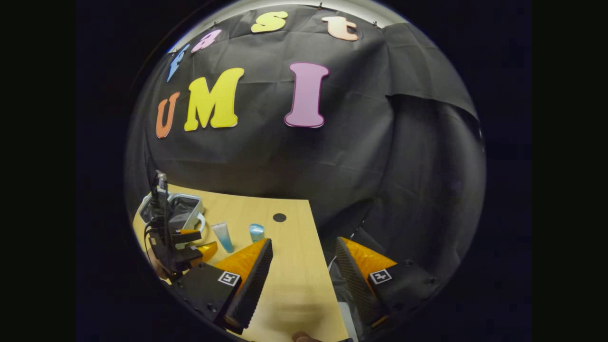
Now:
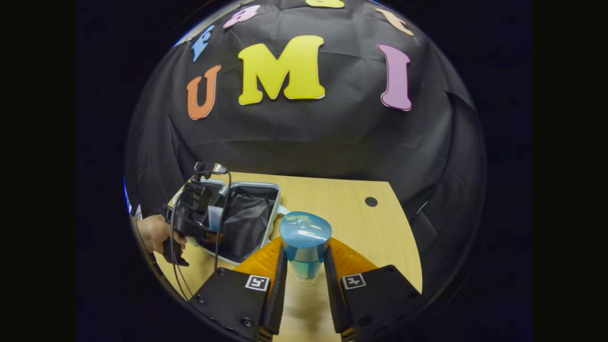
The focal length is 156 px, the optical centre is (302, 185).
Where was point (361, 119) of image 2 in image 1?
[267, 146]
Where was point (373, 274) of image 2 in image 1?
on the gripper
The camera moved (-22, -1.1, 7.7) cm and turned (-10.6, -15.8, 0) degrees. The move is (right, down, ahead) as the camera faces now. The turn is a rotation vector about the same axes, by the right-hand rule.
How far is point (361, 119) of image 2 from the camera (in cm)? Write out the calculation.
In image 1: (267, 146)
Lens distortion: too large to triangulate
Depth by eye: about 56.6 cm
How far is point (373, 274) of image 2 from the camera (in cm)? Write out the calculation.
In image 1: it moves with the camera, so can't triangulate
Depth by eye: about 6.9 cm
